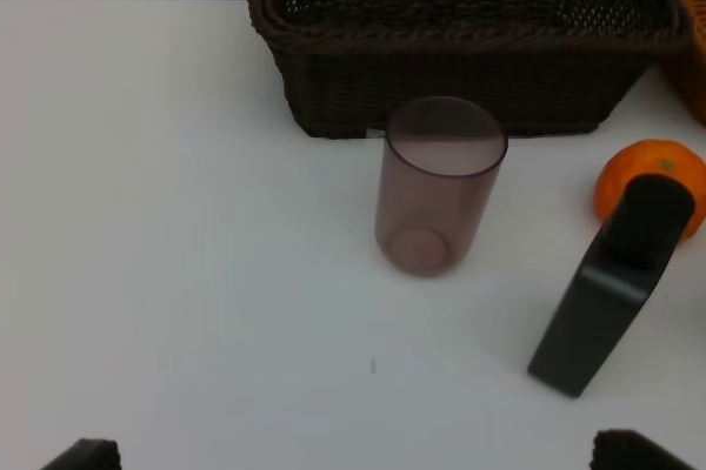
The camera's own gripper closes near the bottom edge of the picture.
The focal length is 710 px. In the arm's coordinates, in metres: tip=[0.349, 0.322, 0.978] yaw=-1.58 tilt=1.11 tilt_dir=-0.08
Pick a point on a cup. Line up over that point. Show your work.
Cup: at (438, 187)
Where the gripper would land: below the picture
Offset right in the picture ≈ 0.074 m
Offset up in the picture ≈ 0.231 m
Picture right, in the arm's axes = (cos(yaw), sin(yaw)) = (cos(-1.58), sin(-1.58)) = (-0.009, -1.000)
Picture up, in the arm's axes = (-sin(yaw), cos(yaw)) = (1.000, -0.009)
Move = offset right × picture right + offset up × picture up = 0.074 × (-0.009, -1.000) + 0.231 × (1.000, -0.009) = (0.230, -0.076) m
Goal = tip + move = (0.349, 0.322) + (0.230, -0.076) = (0.579, 0.246) m
Length of the move = √(0.230² + (-0.076)²) = 0.242 m
Lined up before moving (within 0.02 m)? 0.242 ≥ 0.02, so no
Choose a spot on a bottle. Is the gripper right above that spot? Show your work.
Bottle: at (612, 297)
Where the gripper would land: below the picture
Offset right in the picture ≈ 0.148 m
Offset up in the picture ≈ 0.155 m
Picture right, in the arm's axes = (cos(yaw), sin(yaw)) = (cos(-1.58), sin(-1.58)) = (-0.009, -1.000)
Picture up, in the arm's axes = (-sin(yaw), cos(yaw)) = (1.000, -0.009)
Move = offset right × picture right + offset up × picture up = 0.148 × (-0.009, -1.000) + 0.155 × (1.000, -0.009) = (0.154, -0.149) m
Goal = tip + move = (0.349, 0.322) + (0.154, -0.149) = (0.503, 0.173) m
Length of the move = √(0.154² + (-0.149)²) = 0.214 m
Lined up (within 0.02 m)? 0.214 ≥ 0.02, so no
